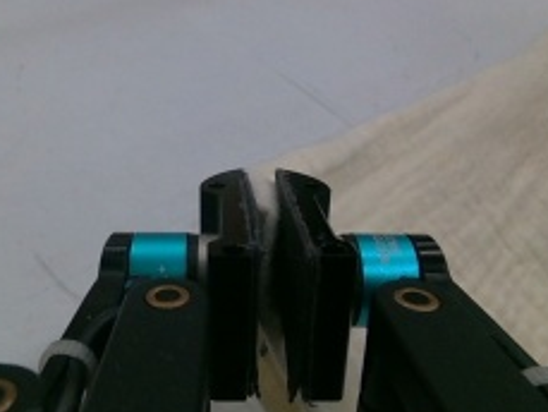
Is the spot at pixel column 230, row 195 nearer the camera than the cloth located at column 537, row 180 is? yes
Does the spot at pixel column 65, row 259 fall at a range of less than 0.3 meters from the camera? yes
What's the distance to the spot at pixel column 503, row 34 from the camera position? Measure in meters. 0.336 meters
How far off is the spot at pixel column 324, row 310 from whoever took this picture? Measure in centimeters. 8.0 centimeters
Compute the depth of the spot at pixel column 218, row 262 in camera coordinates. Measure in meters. 0.076 meters
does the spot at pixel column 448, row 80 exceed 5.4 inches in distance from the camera yes
